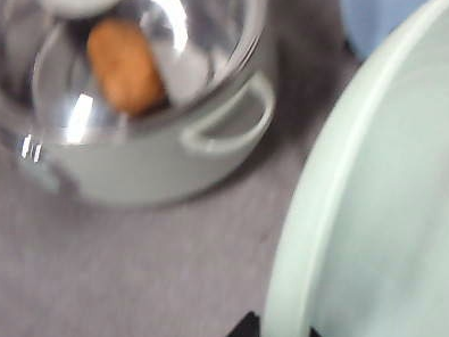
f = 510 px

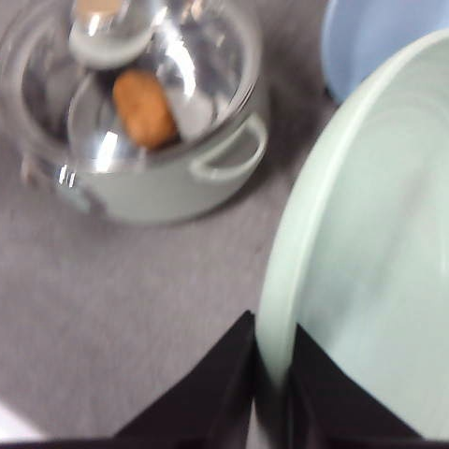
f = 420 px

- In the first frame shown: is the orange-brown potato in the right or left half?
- left
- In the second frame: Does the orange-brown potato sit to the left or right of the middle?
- left
